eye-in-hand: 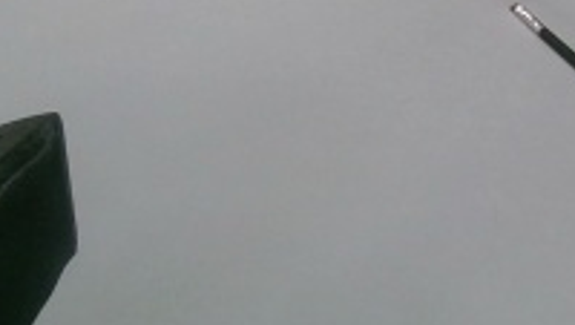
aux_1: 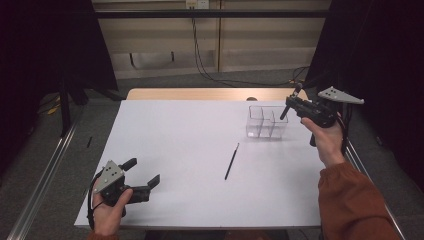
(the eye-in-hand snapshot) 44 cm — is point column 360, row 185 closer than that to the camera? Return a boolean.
true
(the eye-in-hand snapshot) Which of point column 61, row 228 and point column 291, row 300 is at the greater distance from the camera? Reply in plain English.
Comparing how far point column 61, row 228 and point column 291, row 300 are from the camera, the farther is point column 291, row 300.
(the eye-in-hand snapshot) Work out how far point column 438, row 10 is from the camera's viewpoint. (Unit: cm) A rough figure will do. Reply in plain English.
The distance from the camera to point column 438, row 10 is 37 cm.
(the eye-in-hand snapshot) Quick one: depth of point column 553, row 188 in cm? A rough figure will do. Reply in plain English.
Relative to the camera, point column 553, row 188 sits at a depth of 26 cm.
